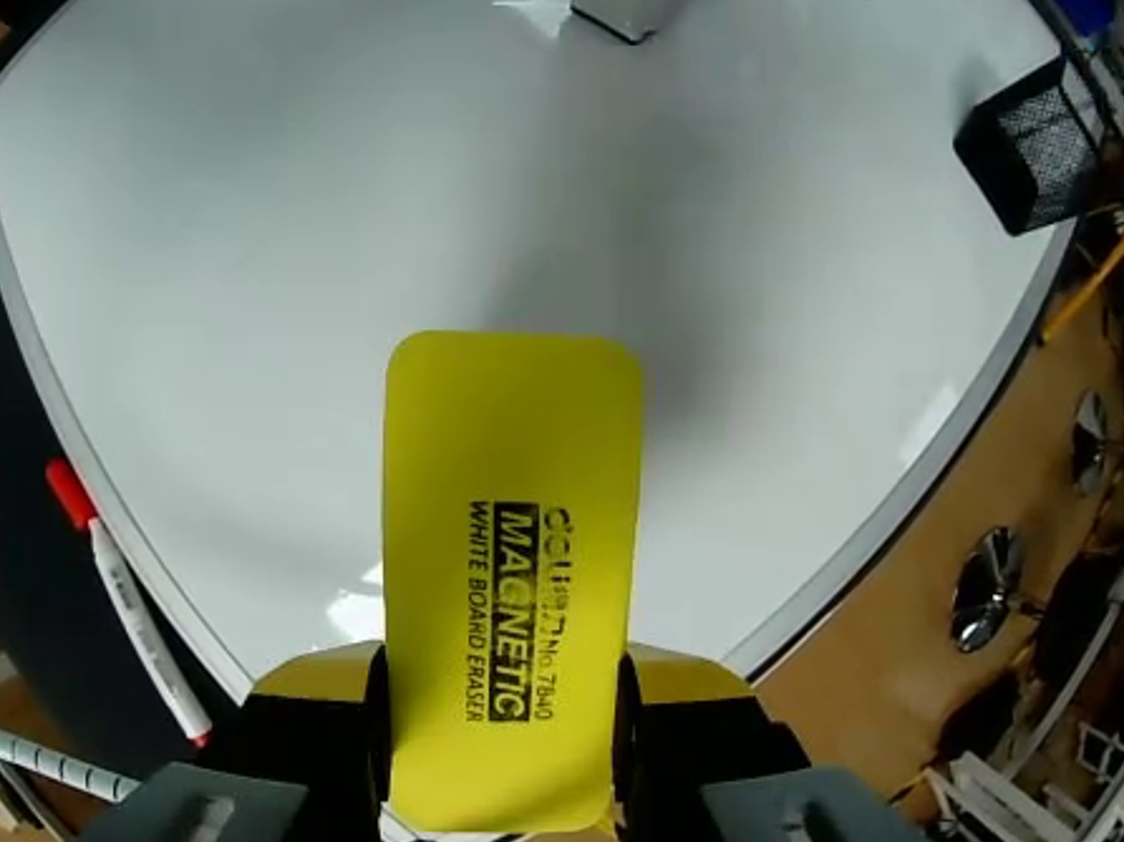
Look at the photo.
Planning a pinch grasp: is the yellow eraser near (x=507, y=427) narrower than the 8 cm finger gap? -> Yep
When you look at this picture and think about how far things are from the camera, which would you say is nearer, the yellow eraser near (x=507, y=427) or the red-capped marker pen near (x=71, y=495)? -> The yellow eraser
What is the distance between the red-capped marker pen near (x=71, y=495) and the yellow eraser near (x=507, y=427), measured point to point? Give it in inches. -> 9.3 in
